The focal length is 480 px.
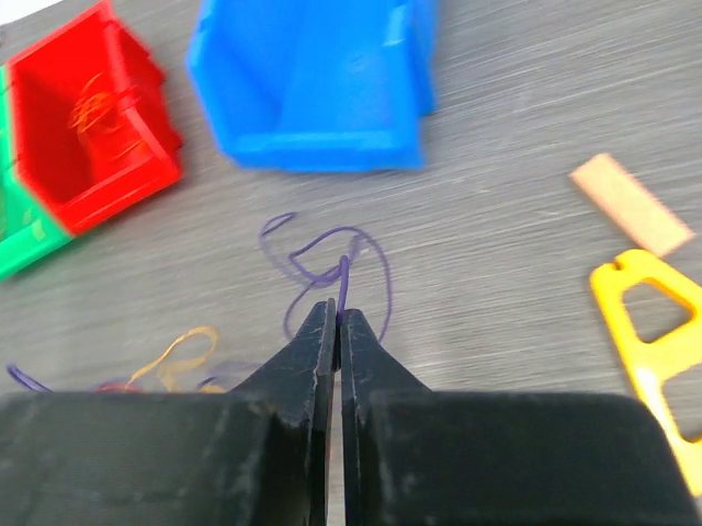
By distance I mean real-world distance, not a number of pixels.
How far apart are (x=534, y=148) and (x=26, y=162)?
16.25 inches

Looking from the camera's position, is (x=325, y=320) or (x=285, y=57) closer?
(x=325, y=320)

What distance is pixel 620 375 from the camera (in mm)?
283

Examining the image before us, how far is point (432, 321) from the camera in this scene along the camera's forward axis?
0.328 metres

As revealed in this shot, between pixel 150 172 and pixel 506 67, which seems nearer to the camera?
pixel 506 67

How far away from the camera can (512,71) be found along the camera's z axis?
36.4cm

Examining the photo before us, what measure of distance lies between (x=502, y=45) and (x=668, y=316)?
9.18 inches

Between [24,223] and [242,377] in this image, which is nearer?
[242,377]

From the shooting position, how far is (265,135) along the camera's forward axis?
34.9 cm

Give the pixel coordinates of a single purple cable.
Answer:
(340, 269)

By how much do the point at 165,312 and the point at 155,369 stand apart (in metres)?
0.048

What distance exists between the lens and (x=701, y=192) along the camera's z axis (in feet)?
0.978

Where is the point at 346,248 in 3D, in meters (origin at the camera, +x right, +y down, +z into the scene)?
(-0.004, -0.011, 0.365)

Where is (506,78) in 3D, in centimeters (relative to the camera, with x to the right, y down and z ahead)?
(11.9, -14.2, 36.4)

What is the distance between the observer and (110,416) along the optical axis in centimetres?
3.3

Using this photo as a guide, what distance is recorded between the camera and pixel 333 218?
14.79 inches

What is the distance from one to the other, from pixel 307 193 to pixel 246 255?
7.2cm

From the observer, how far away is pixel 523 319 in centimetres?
31.0
